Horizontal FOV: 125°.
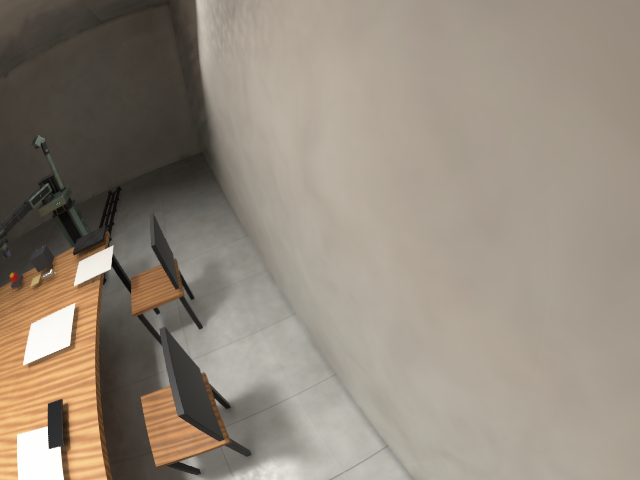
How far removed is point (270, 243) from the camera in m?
2.046

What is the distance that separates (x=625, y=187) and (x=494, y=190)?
0.193 metres

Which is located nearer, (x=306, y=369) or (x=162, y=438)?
(x=162, y=438)

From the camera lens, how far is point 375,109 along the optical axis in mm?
523

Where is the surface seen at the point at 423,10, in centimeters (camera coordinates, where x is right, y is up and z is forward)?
(15.1, 33.5, 31.6)

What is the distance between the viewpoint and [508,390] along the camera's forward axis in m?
0.440

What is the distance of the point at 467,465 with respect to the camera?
0.654 metres

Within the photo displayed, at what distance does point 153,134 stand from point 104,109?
1.123 meters

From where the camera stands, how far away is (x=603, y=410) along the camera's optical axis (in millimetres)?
238

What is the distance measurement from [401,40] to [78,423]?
179.2cm

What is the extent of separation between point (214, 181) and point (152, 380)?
313.2 cm

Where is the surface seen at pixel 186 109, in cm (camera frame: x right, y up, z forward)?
(-252.5, 246.8, 475.5)

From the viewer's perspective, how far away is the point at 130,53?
3.617 metres

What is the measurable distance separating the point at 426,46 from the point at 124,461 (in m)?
2.497

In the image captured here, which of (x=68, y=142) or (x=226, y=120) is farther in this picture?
(x=68, y=142)

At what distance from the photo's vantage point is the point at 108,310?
2334mm

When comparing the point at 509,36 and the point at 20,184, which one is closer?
the point at 509,36

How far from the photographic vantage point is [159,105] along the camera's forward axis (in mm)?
4440

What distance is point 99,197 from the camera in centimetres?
447.7

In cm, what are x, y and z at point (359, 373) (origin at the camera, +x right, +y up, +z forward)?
(19.2, -65.0, 131.3)

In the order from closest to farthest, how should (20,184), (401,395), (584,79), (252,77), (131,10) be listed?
1. (584,79)
2. (401,395)
3. (252,77)
4. (131,10)
5. (20,184)

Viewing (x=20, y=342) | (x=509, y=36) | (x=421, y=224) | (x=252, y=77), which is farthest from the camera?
(x=20, y=342)

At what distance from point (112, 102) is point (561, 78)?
5914 millimetres
